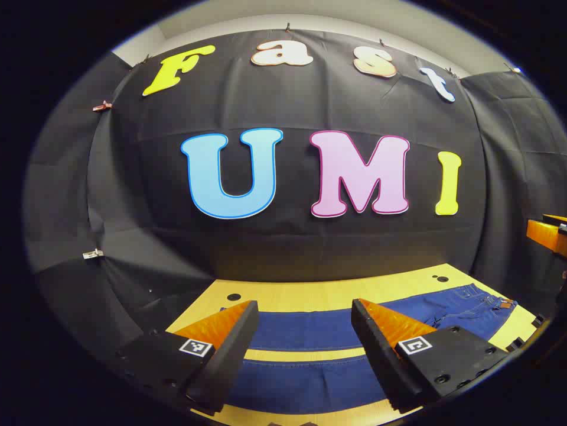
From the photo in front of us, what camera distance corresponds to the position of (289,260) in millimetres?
647

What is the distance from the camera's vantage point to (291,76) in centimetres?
50.4

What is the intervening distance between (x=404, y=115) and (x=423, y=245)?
591 mm

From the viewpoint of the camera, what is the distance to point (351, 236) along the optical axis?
620 mm

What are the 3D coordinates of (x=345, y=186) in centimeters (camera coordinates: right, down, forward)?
(19.0, -9.6, 55.7)

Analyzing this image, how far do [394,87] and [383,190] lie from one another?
19.11 inches

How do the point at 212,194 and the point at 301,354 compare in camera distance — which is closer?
the point at 301,354

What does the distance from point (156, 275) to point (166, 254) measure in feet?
0.37

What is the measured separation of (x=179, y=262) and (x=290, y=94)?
2.688 ft

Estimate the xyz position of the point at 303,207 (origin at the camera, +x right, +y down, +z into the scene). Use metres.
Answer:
(0.065, -0.018, 0.601)

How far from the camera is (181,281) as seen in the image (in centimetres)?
67.1

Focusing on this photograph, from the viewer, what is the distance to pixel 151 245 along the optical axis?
2.063 feet

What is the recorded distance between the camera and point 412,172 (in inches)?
21.30

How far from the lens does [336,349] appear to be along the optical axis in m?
0.31

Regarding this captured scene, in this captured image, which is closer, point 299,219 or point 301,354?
point 301,354

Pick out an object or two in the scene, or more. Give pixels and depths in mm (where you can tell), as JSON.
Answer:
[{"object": "waist", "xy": [488, 299]}, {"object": "wooden table", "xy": [304, 293], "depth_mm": 613}]

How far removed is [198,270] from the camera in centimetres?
68.0
